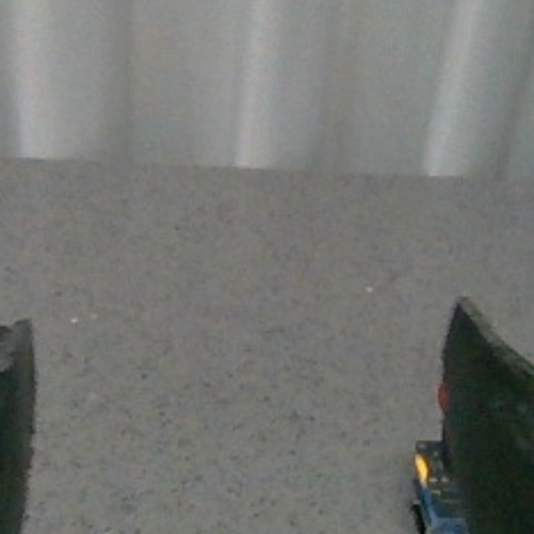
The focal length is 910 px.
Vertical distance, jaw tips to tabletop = 0.25 m
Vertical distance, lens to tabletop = 0.31 m
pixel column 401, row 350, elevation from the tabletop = 0.00 m
